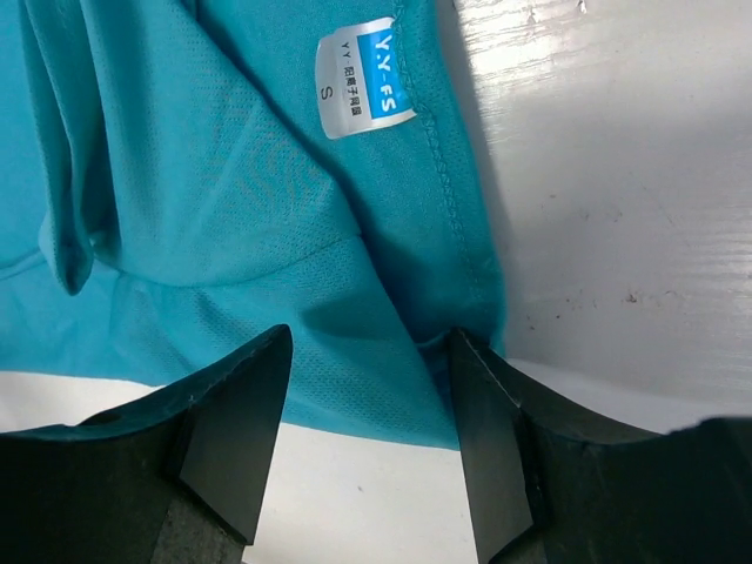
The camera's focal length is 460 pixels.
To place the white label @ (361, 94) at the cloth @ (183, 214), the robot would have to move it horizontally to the left in the image.
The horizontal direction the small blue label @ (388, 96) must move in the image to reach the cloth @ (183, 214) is left.
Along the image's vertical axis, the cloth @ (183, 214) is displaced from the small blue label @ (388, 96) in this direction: down.
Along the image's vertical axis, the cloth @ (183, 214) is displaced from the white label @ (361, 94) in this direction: down.
